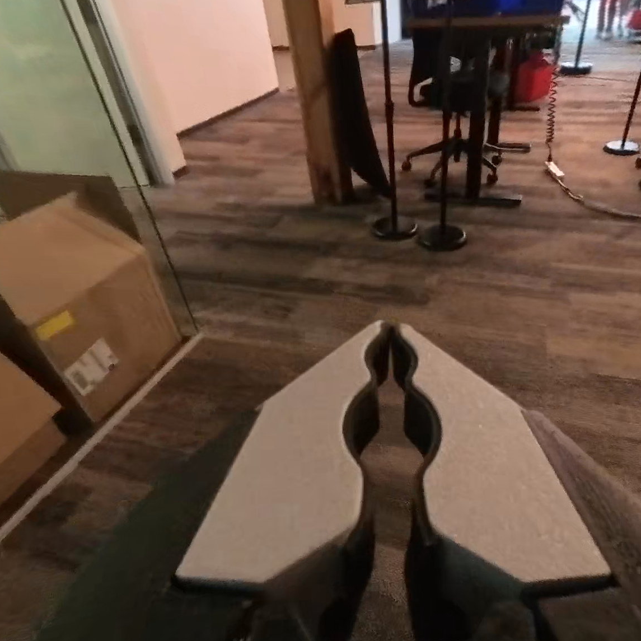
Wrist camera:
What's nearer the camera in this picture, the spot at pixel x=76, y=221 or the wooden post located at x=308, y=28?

the spot at pixel x=76, y=221

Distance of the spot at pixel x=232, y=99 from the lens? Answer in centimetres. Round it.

504 cm

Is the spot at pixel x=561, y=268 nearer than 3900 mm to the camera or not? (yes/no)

yes

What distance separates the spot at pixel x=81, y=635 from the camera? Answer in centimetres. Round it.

6 cm

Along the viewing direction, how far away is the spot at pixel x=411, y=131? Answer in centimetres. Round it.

398 cm

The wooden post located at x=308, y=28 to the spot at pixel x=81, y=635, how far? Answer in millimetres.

2656 mm

